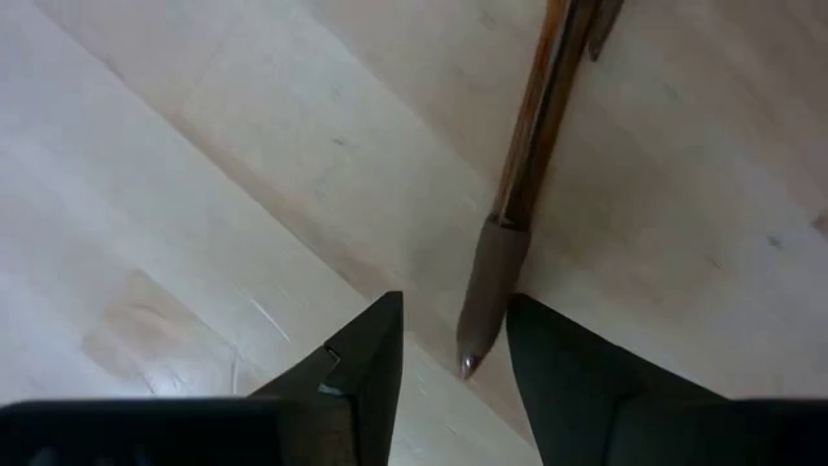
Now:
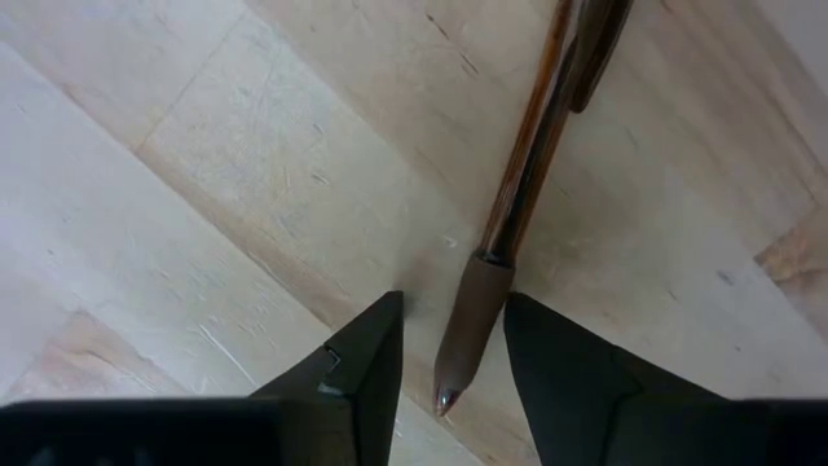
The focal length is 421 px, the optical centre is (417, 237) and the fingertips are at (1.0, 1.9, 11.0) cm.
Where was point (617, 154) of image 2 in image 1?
[647, 104]
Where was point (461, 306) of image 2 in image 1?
[479, 270]
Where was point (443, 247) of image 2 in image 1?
[462, 209]
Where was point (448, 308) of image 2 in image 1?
[468, 270]
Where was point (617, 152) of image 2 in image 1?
[647, 101]
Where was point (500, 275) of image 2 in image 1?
[515, 238]
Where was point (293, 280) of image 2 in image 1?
[319, 242]
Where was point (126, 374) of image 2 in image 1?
[178, 328]
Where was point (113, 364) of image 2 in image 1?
[167, 319]
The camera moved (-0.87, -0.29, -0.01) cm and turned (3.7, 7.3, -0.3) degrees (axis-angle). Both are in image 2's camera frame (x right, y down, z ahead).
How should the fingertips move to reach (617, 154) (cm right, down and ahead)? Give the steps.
In image 1: (647, 104)
Lens distortion: small
Corrected for the turn = (647, 104) rotated by (-3.7, -7.3, 0.3) degrees = (579, 141)
Disparity in x = 579 - 617 = -38 px
Pixels from centre = 579 - 417 = 162 px
Depth = (focal length * move right - pixels from centre * move ahead) / disparity = (421 * (-0.87) - 162 * (-0.01)) / (-38) = (-366.27 - (-1.62)) / (-38) = -364.65 / (-38) = 9.6 cm
Right of the camera = (x - centre x) * depth / focal length = (617 - 417) * 9.6 / 421 = 4.6 cm
Down from the camera = (y - centre y) * depth / focal length = (154 - 237) * 9.6 / 421 = -1.9 cm
From the fingertips = (right, down, depth) - fingertips = (4.6, -1.9, 9.6) - (1.0, 1.9, 11.0) = (3.6, -3.8, -1.4) cm
If I closed now, would that point be between the fingertips? no
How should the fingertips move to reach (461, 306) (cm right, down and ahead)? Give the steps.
In image 1: (479, 270)
Lens distortion: small
Corrected for the turn = (479, 270) rotated by (-3.7, -7.3, 0.3) degrees = (425, 297)
Disparity in x = 425 - 461 = -36 px
Pixels from centre = 425 - 417 = 8 px
Depth = (focal length * move right - pixels from centre * move ahead) / disparity = (421 * (-0.87) - 8 * (-0.01)) / (-36) = (-366.27 - (-0.08)) / (-36) = -366.19 / (-36) = 10.2 cm
Right of the camera = (x - centre x) * depth / focal length = (461 - 417) * 10.2 / 421 = 1.1 cm
Down from the camera = (y - centre y) * depth / focal length = (306 - 237) * 10.2 / 421 = 1.7 cm
From the fingertips = (right, down, depth) - fingertips = (1.1, 1.7, 10.2) - (1.0, 1.9, 11.0) = (0.1, -0.2, -0.8) cm
If I closed now, would that point be between the fingertips? yes
